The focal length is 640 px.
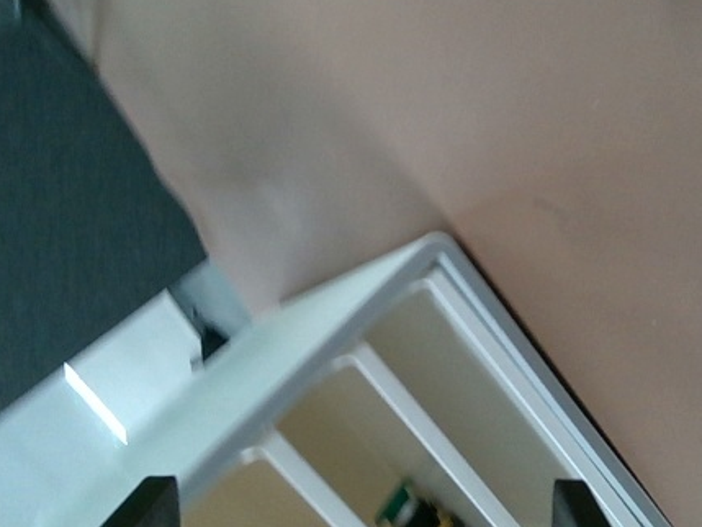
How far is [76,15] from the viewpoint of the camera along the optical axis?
599mm

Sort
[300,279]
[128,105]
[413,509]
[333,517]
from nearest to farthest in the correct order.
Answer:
[333,517], [413,509], [300,279], [128,105]

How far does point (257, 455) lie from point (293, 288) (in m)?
0.323

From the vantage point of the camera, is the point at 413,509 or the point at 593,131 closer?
the point at 593,131

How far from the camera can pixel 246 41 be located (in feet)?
1.361

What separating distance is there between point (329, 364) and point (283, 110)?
7.53 inches

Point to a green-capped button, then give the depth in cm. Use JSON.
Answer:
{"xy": [436, 522], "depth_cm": 42.3}

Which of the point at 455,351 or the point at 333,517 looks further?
the point at 455,351

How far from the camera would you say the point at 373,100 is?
1.165 feet

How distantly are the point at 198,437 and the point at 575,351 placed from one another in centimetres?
21.6

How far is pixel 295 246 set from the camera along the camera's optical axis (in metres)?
0.564

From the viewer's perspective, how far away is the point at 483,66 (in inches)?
11.07

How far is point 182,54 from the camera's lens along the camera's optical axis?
493 millimetres

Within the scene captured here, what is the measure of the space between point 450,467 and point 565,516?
9.05 inches

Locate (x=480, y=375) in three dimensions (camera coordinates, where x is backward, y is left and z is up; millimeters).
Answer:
(-399, -83, -72)

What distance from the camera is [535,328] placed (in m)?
0.375

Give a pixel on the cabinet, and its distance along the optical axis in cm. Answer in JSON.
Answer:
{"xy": [369, 308], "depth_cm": 34.0}

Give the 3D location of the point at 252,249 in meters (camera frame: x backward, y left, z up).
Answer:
(-0.647, 0.097, 0.014)

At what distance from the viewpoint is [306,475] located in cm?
31.6
